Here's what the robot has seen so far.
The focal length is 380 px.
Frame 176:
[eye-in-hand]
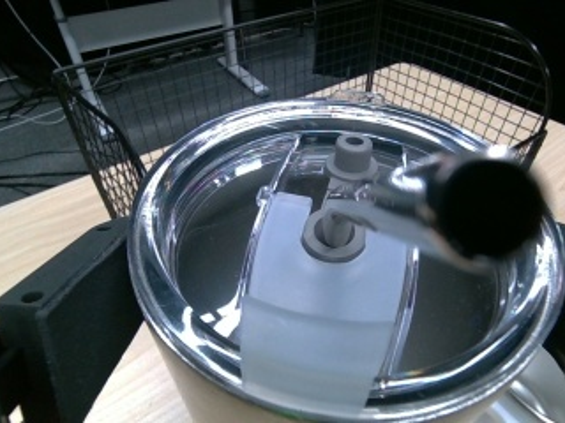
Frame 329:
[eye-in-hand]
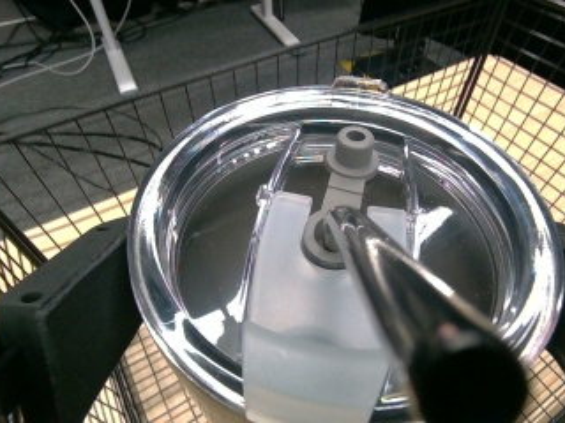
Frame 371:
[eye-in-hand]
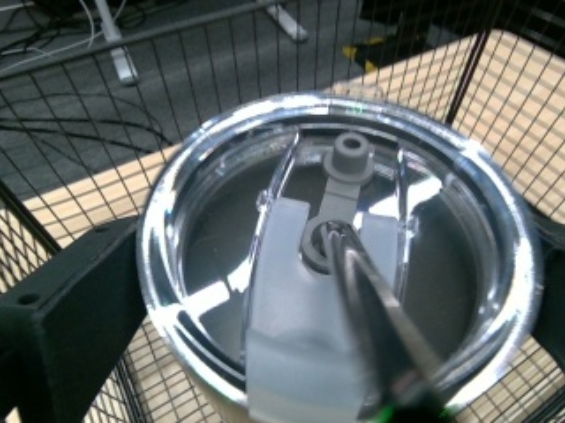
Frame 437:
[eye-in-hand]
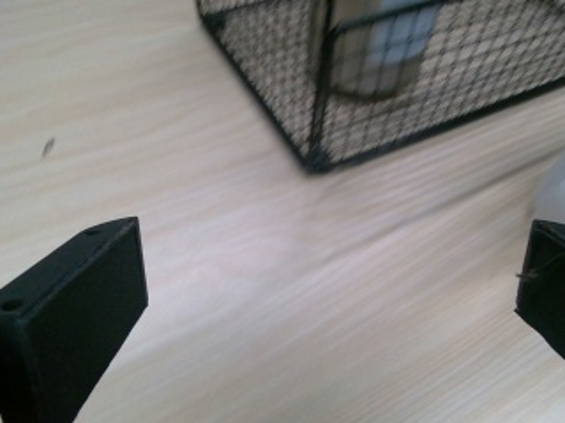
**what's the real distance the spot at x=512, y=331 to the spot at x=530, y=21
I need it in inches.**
12.5 inches

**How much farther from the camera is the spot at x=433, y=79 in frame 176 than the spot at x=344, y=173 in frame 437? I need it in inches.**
15.5 inches

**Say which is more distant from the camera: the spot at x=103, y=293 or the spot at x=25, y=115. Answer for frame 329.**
The spot at x=25, y=115

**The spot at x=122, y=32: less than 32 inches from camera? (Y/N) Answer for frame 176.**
N

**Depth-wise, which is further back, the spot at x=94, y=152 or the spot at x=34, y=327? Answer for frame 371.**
The spot at x=94, y=152

